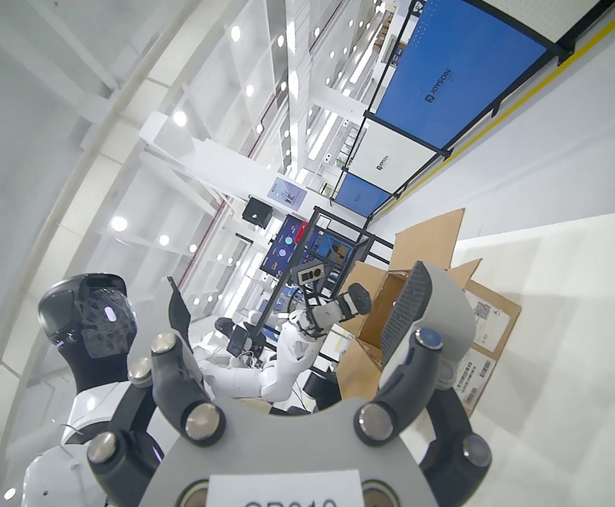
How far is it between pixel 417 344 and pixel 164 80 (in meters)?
4.408

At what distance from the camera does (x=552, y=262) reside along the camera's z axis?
0.376 meters

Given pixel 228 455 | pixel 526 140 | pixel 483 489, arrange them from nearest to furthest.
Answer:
pixel 228 455
pixel 483 489
pixel 526 140

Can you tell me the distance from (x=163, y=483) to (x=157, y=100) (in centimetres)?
429.8

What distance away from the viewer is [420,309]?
8.0cm

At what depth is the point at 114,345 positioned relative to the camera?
509mm

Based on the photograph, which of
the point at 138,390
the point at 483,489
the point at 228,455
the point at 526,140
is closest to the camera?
the point at 228,455

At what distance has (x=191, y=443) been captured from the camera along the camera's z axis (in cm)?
5.5

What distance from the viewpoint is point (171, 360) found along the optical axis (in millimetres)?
75

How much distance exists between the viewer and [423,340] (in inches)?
2.78

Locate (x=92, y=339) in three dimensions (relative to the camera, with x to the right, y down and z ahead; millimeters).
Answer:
(-447, 191, 483)

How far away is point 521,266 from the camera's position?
43.8 centimetres

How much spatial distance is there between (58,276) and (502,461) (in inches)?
185.60

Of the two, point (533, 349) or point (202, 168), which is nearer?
point (533, 349)

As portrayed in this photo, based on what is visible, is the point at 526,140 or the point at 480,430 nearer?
the point at 480,430

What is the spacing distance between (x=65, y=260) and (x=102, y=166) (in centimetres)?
144.8

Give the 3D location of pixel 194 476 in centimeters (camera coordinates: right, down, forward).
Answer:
(-2.4, 5.1, 5.0)

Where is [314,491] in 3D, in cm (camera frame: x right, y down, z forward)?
(0.3, 5.1, 4.7)

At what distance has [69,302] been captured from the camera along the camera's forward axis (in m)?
0.478

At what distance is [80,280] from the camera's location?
50.0cm

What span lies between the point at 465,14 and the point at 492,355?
8.128ft

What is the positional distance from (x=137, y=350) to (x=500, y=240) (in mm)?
695

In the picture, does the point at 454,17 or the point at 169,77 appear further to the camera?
the point at 169,77
